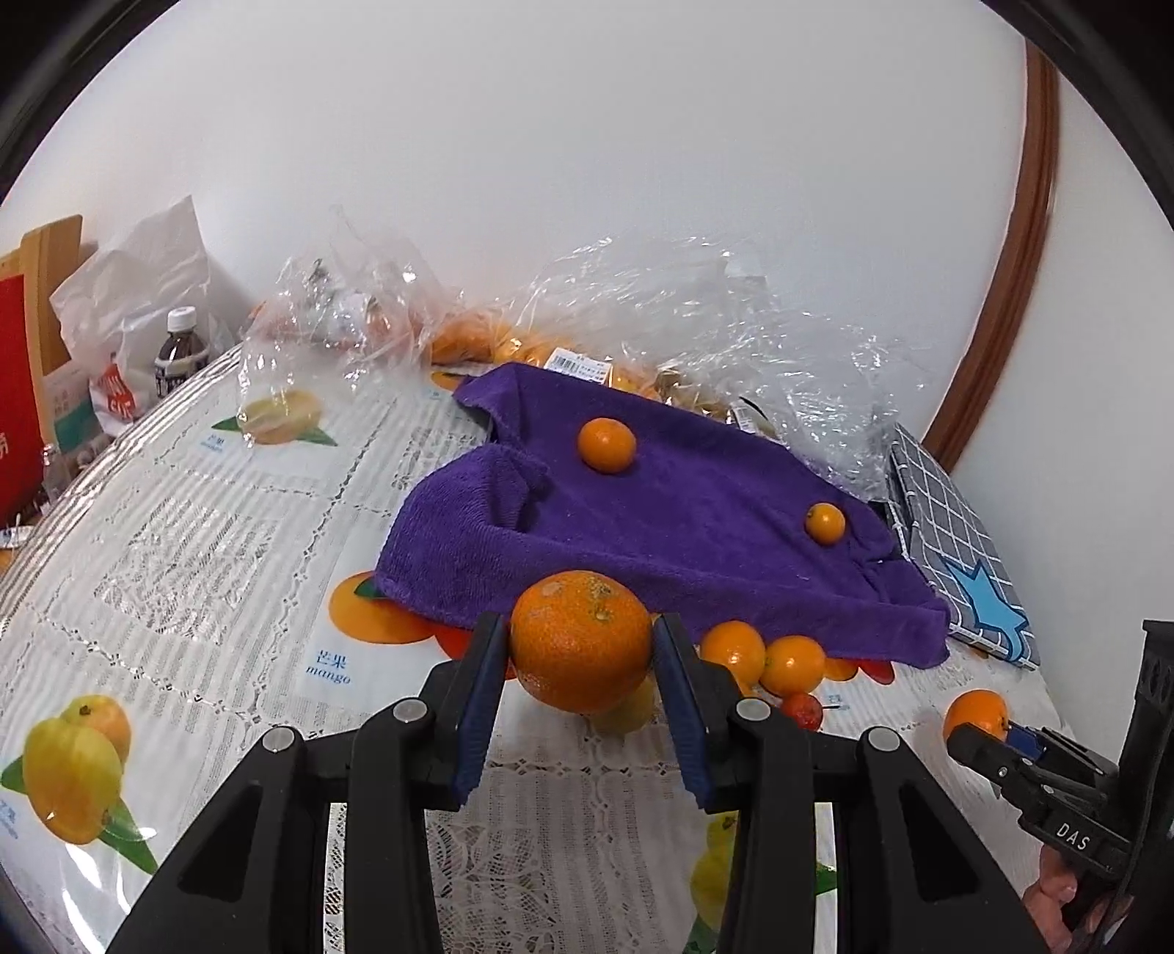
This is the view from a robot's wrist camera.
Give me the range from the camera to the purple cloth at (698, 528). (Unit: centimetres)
28.8 cm.
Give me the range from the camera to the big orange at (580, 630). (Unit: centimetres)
10.9 cm.
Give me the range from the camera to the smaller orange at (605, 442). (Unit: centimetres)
29.3 cm.
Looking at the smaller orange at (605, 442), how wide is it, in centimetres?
I'd put it at 3.9 cm.
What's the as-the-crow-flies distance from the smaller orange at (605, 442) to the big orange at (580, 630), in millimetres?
About 198 mm apart.
